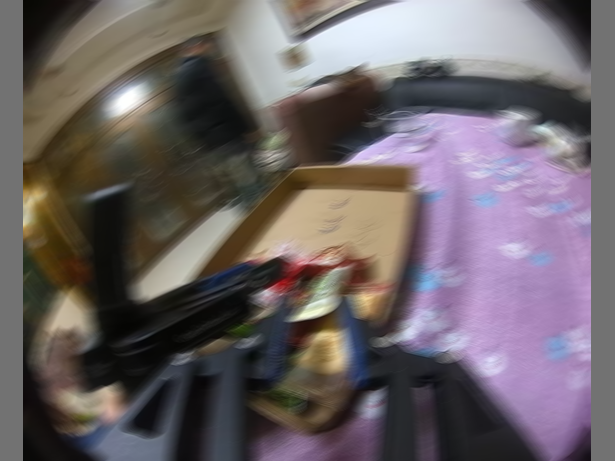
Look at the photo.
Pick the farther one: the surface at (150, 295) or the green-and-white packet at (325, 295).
The surface at (150, 295).
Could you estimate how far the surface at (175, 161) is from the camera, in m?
~2.27 metres.
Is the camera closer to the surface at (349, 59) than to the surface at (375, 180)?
No.
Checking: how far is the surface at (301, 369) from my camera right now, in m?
~0.12 metres.
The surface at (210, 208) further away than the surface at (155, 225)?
Yes.
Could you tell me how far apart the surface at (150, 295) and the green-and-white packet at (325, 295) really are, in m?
~2.57 metres.
